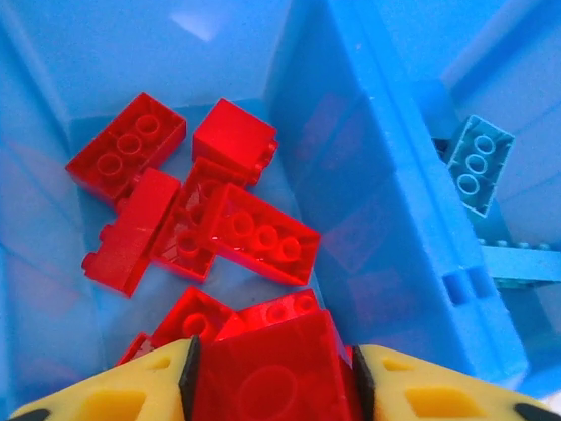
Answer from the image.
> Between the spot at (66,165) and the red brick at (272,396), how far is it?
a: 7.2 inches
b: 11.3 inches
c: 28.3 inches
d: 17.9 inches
a
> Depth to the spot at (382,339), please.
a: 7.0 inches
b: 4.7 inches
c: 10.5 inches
a
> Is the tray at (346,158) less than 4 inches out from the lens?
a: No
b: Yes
a
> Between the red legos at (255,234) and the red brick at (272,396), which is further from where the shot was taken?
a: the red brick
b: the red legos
b
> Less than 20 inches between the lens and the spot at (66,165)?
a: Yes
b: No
a
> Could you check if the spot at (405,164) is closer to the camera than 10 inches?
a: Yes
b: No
a
